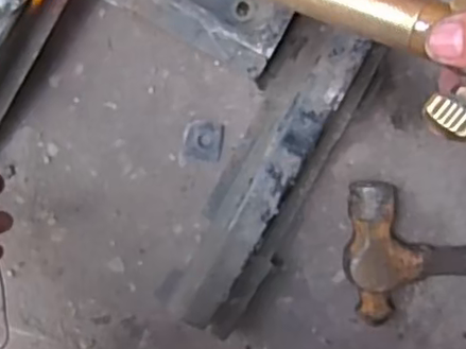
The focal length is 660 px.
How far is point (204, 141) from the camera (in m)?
0.58
